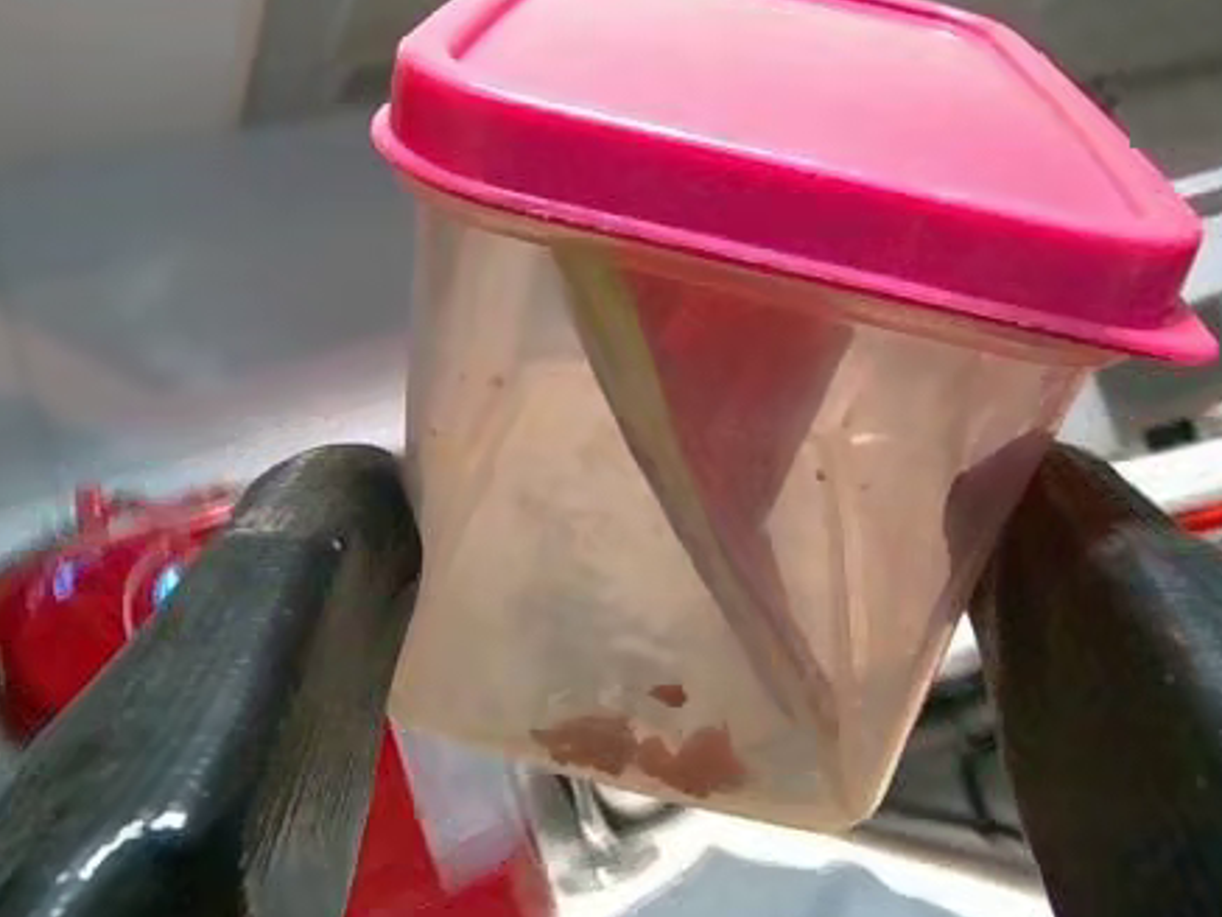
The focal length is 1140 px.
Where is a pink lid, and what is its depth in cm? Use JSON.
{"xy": [739, 113], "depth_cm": 7.8}
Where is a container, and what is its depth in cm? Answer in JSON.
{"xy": [789, 253], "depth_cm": 7.3}
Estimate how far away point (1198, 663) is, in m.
0.065
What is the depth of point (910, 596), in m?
0.095
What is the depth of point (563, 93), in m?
0.074
